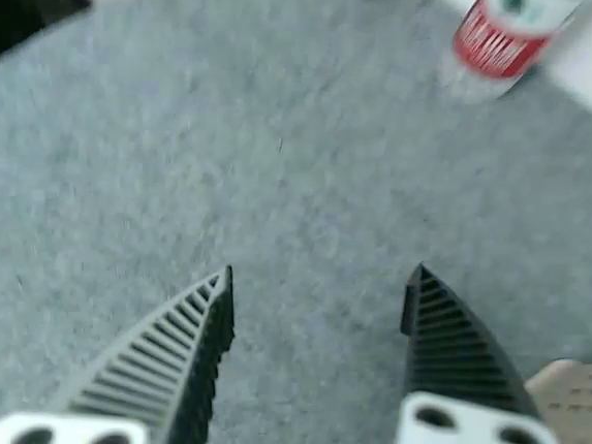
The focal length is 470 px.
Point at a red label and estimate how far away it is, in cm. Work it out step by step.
Position in the image: (492, 49)
Endpoints: (461, 24), (533, 60)
Span in the image = sqrt((533 - 461)**2 + (60 - 24)**2) = 80 px
Actual span ~ 5.7 cm
Depth = focal length * actual span / span in the image = 470 * 5.7 / 80 = 33.5 cm
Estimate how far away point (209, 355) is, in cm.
10.2
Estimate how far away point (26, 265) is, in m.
0.30
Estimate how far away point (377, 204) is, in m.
0.34
